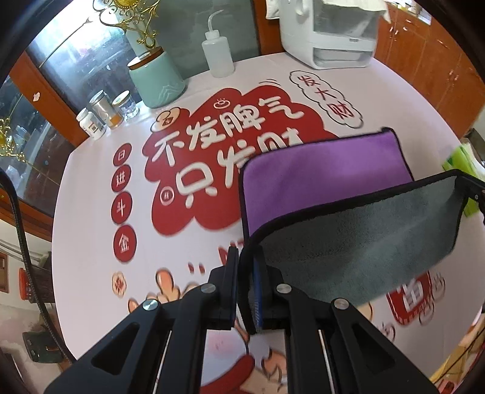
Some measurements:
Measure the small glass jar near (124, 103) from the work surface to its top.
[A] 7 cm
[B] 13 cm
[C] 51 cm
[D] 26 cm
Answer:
[A] 7 cm
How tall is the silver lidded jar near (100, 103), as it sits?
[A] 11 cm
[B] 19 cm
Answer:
[A] 11 cm
